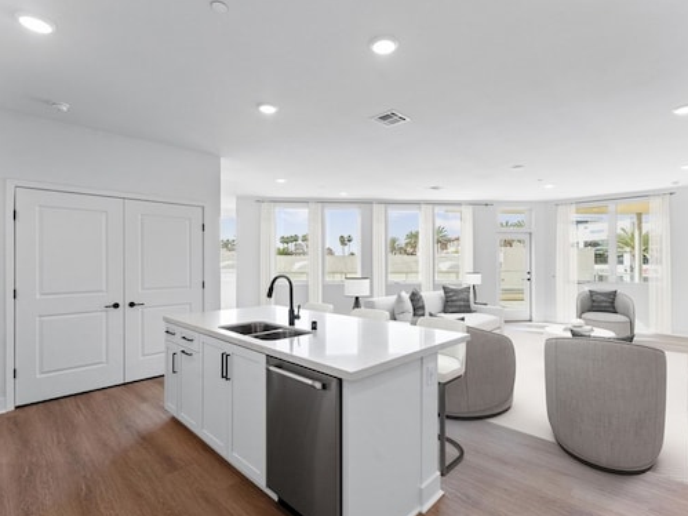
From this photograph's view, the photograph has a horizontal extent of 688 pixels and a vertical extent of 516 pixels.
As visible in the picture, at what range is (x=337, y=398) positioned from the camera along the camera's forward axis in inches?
64.9

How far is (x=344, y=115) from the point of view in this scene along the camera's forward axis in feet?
11.0

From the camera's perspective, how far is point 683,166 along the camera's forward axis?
4.97 m

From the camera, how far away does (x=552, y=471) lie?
7.74 feet

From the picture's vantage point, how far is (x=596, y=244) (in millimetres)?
7577

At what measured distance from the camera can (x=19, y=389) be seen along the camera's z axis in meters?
3.40

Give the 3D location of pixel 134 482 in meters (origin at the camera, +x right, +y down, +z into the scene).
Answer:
(-1.27, 1.36, 2.28)

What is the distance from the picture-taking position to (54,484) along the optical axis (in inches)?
89.0

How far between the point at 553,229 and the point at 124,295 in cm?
801

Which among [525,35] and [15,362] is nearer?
[525,35]

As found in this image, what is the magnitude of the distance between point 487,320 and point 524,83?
4110 millimetres

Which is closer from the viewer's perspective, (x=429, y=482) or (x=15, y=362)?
(x=429, y=482)

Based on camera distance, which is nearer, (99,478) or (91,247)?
(99,478)

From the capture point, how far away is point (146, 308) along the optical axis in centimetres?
418

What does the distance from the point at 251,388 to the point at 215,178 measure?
3248 millimetres

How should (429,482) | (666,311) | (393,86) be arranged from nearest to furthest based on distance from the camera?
(429,482) → (393,86) → (666,311)

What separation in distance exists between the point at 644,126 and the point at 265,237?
6.11 metres

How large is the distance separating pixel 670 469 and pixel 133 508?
327cm

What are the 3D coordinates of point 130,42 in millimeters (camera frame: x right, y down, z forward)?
(-1249, -1262, 2251)

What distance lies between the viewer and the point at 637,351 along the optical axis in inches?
88.1

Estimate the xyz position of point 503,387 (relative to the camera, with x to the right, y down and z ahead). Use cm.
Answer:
(137, 110, 318)

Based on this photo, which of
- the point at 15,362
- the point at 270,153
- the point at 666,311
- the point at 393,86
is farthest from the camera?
the point at 666,311

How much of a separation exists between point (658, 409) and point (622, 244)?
6293 mm
